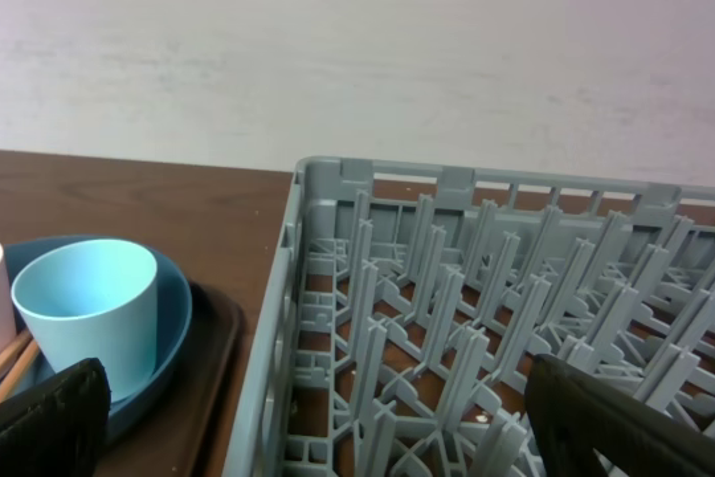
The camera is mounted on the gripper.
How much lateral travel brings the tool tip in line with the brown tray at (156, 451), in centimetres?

8.7 left

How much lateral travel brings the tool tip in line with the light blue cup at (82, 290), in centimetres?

14.7 left

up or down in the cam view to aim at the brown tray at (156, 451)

down

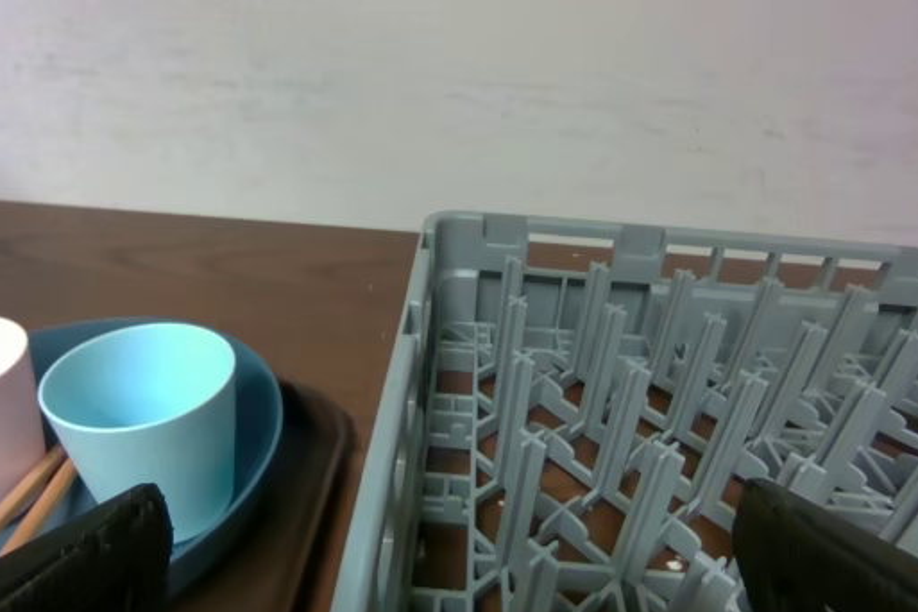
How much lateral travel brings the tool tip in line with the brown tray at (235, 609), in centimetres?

8.7 left

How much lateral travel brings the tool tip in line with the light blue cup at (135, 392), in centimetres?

14.7 left

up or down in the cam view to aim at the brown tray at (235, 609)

down

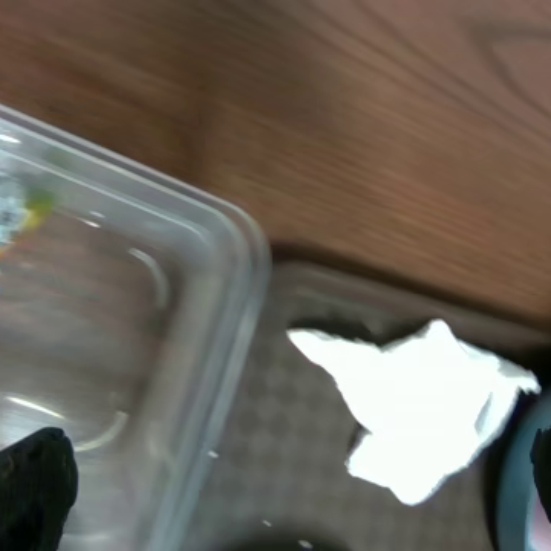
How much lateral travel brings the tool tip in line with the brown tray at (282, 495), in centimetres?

0.9 left

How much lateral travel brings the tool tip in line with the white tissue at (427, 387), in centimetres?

7.4 right

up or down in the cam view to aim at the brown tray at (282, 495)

down

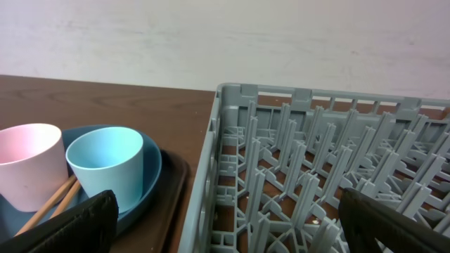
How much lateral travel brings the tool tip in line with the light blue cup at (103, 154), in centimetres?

14.7 left

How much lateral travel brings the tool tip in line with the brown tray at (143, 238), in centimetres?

8.7 left

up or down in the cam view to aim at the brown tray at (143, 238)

down

